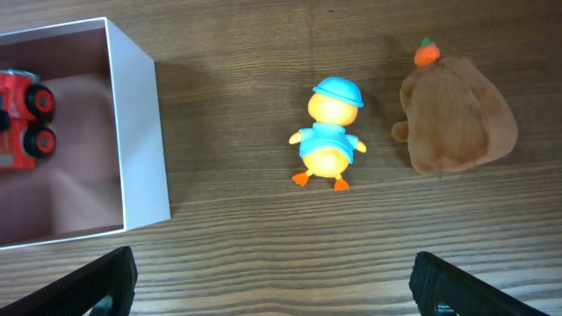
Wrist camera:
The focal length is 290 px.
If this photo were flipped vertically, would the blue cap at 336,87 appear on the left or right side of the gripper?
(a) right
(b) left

(a) right

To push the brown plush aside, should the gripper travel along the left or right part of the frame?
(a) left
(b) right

(b) right

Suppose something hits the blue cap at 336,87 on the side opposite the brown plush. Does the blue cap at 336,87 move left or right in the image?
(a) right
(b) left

(a) right

